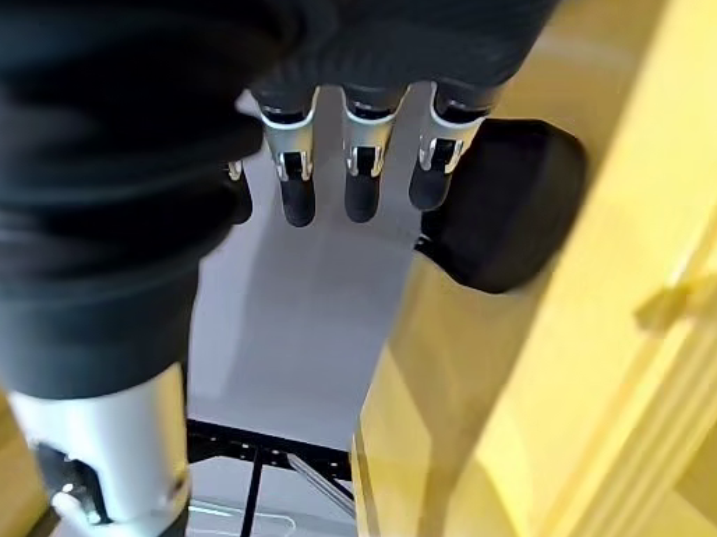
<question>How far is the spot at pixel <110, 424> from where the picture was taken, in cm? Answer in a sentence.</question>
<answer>By my estimate, the spot at pixel <110, 424> is 7.1cm from the camera.</answer>
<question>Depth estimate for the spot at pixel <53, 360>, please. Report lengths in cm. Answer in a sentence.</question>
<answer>Looking through the camera, the spot at pixel <53, 360> is about 6.2cm away.</answer>
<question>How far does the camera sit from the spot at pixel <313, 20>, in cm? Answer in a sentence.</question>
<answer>In this image, the depth of the spot at pixel <313, 20> is roughly 6.0cm.</answer>
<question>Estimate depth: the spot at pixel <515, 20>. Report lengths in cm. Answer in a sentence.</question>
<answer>From the lens, the spot at pixel <515, 20> is about 7.5cm away.</answer>
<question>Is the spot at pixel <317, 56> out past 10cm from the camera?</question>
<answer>Nope.</answer>
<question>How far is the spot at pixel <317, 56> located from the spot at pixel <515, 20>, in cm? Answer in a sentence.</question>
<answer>Going straight from the spot at pixel <317, 56> to the spot at pixel <515, 20> covers 3.2cm.</answer>
